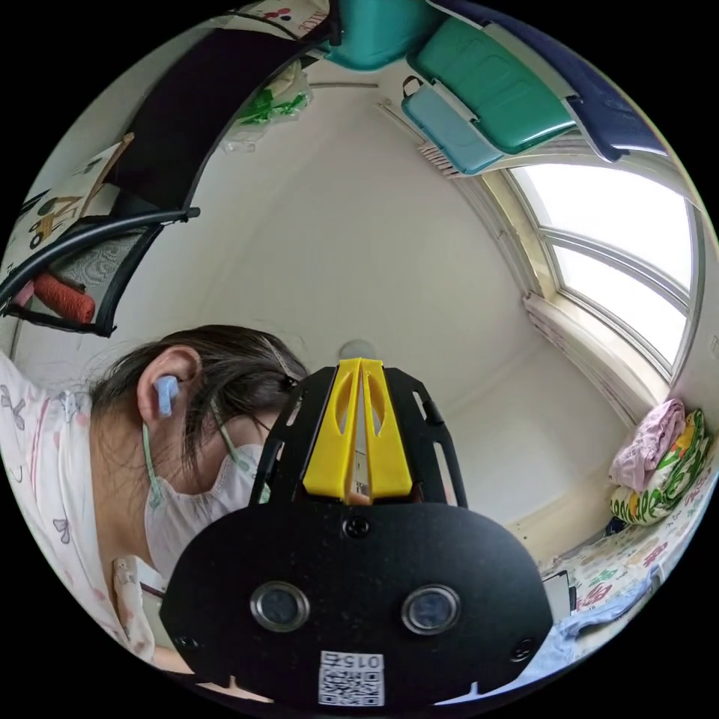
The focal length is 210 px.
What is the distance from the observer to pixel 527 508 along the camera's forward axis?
255.7 centimetres

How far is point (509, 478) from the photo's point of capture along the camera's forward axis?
3015mm

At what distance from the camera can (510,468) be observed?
303.2 cm
